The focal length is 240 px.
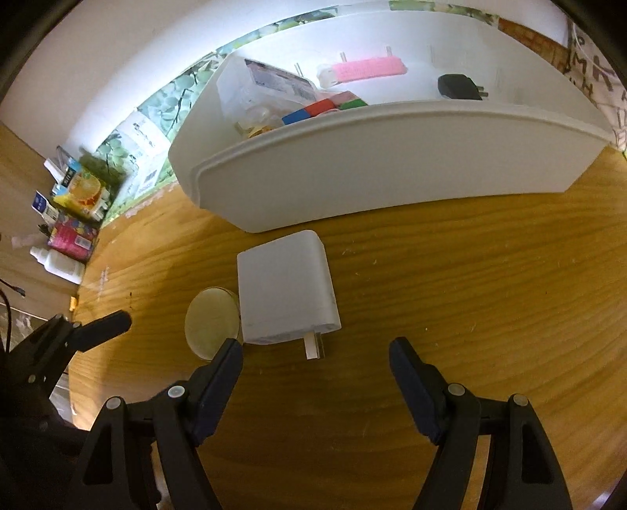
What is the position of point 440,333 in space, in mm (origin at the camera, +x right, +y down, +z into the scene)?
(71, 32, 124)

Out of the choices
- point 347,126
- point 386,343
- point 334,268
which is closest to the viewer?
point 347,126

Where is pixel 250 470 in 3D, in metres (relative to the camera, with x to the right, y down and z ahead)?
(-0.046, 0.136, 0.125)

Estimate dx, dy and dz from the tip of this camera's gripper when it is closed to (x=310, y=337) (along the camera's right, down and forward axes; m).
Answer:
(-0.005, -0.005, -0.007)

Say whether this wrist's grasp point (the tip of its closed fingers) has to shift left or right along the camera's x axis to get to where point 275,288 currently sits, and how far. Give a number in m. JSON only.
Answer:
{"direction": "left", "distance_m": 0.023}

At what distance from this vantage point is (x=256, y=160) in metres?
0.100

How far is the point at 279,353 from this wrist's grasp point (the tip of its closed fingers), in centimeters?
3.4

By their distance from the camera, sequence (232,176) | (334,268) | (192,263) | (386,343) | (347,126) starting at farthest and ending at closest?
1. (192,263)
2. (334,268)
3. (386,343)
4. (232,176)
5. (347,126)

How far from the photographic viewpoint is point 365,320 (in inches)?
5.48

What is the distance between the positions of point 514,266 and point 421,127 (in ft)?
0.353

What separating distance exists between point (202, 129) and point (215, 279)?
0.393 feet

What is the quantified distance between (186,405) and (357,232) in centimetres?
13.8

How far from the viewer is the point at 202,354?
0.145 m

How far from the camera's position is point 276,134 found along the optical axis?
0.286ft

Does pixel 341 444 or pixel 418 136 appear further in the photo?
pixel 341 444

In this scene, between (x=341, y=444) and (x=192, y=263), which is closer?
(x=341, y=444)

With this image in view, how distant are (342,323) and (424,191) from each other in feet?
0.316

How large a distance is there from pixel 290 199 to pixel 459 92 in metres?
0.197

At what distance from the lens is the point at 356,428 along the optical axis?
0.393 feet

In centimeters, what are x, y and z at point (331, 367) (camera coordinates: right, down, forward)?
(0.9, 5.3, 13.6)

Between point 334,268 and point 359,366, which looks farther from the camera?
point 334,268

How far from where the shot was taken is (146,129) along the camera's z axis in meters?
0.259

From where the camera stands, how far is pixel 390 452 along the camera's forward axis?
0.109 m

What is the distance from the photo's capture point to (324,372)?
5.36 inches

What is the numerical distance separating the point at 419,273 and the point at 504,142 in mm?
94

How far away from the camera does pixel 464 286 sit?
0.127 metres

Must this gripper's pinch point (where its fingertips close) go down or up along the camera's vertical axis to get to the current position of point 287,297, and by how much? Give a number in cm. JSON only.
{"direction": "up", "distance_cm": 2.6}
